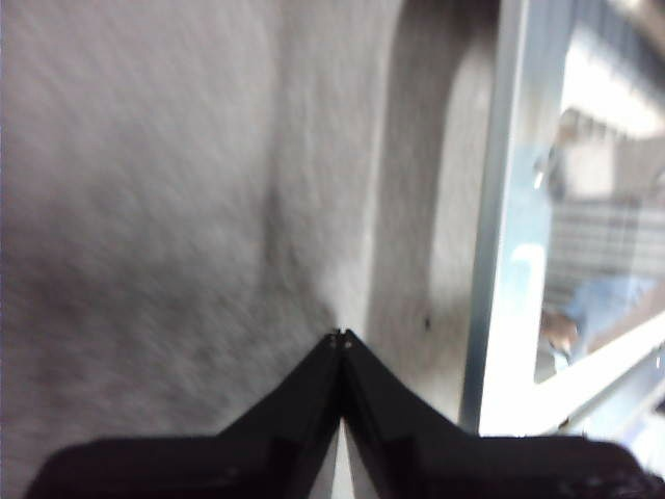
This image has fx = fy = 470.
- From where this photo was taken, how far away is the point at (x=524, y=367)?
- That's 13.8 centimeters.
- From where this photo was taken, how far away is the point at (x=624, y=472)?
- That's 5.2 centimeters.
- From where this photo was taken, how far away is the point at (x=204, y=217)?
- That's 10.9 centimeters.
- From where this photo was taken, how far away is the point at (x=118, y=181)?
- That's 9.6 centimeters.
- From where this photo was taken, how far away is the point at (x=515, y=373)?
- That's 13.5 centimeters.
